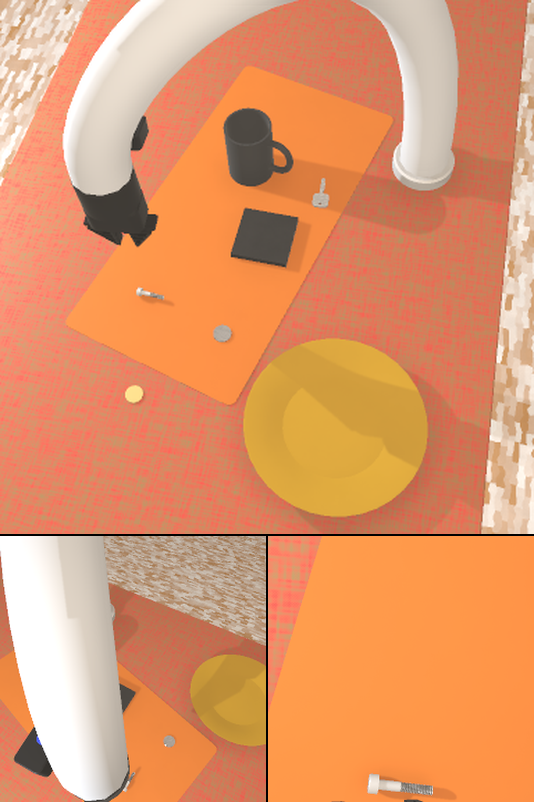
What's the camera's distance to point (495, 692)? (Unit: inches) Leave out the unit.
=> 9.2
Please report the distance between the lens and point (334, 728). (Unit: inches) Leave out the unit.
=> 8.9
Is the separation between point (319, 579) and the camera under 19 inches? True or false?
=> True
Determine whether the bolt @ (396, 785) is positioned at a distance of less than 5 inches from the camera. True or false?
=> False
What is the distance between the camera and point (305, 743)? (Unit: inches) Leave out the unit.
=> 8.9
